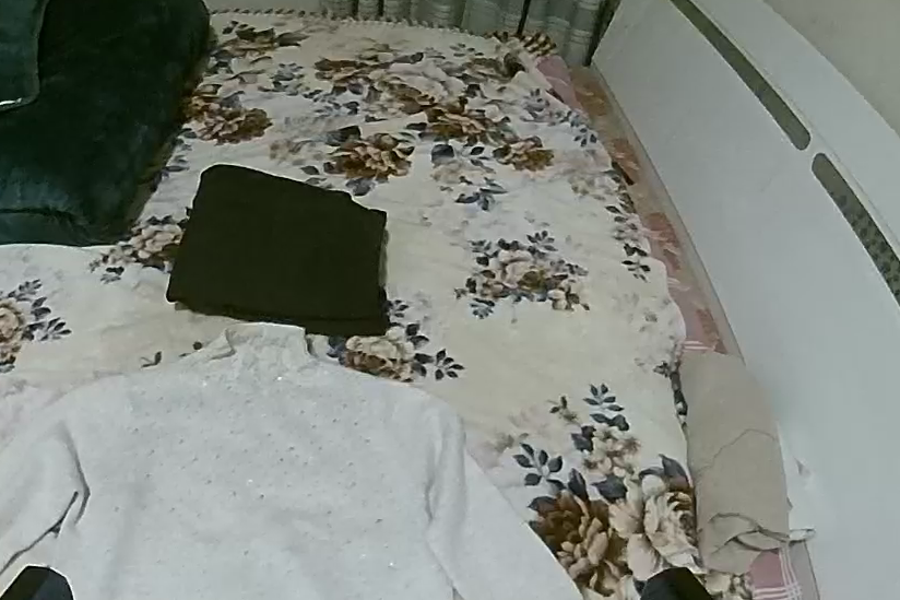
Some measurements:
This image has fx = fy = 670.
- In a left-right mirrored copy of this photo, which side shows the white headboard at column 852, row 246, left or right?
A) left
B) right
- A
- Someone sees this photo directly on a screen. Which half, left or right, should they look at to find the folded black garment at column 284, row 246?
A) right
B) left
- B
